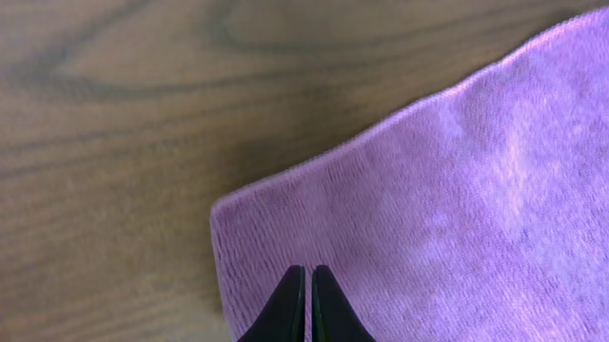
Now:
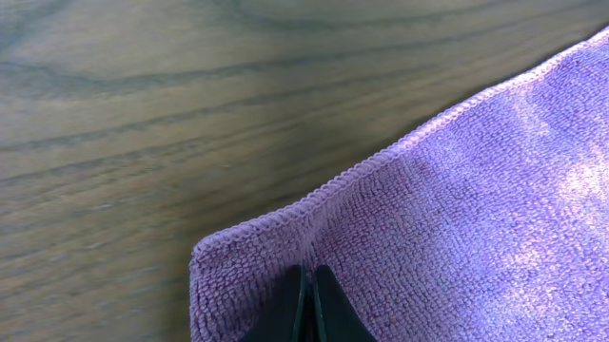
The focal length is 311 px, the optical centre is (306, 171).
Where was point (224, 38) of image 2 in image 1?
[220, 56]
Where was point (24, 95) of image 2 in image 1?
[70, 102]
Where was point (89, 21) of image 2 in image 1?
[116, 43]
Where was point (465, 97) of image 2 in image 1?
[405, 104]
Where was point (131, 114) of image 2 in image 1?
[152, 116]
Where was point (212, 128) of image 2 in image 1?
[213, 126]
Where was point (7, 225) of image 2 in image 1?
[66, 198]
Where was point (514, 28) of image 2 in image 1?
[445, 47]
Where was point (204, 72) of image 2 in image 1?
[206, 83]
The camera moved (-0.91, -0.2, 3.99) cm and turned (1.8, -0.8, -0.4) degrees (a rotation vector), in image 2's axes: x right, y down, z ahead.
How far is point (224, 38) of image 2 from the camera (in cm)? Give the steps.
Same point in image 1: (220, 56)
Lens distortion: small
Without the rotation = (220, 56) rotated by (-1.8, 0.8, 0.4) degrees = (226, 67)
Shift in y = 67 − 38 = 29 px
Pixels from centre = 67 − 171 = -104 px
Depth = (focal length × move down − pixels from centre × move ahead) ÷ shift = (311 × (-0.2) − (-104) × 3.99) ÷ 29 = (-62.2 − (-414.96)) ÷ 29 = 352.76 ÷ 29 = 12.2 cm
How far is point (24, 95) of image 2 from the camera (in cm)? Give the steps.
Same point in image 1: (70, 102)
Lens distortion: small
Without the rotation = (70, 102) rotated by (-1.8, 0.8, 0.4) degrees = (79, 111)
Shift in x = 79 − 24 = 55 px
Pixels from centre = 79 − 306 = -227 px
Depth = (focal length × move right − pixels from centre × move ahead) ÷ shift = (311 × (-0.91) − (-227) × 3.99) ÷ 55 = (-283.01 − (-905.73)) ÷ 55 = 622.72 ÷ 55 = 11.3 cm
